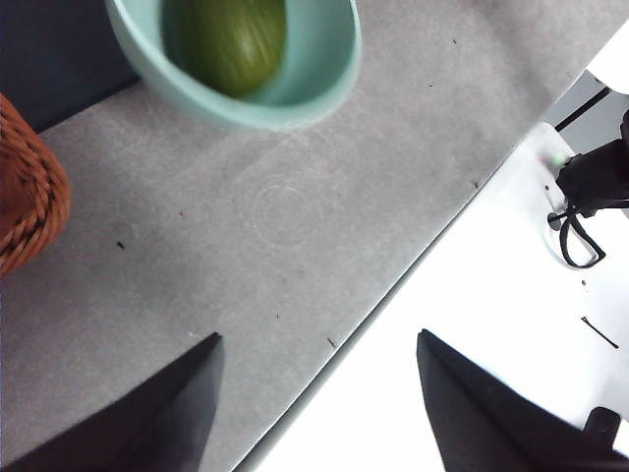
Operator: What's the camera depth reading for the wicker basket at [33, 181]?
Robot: about 8.6 inches
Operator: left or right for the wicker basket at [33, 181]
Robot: left
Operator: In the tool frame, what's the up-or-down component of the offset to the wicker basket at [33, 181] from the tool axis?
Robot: 0.8 inches up
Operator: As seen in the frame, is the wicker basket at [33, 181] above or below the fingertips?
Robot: above
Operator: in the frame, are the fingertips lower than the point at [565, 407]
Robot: no
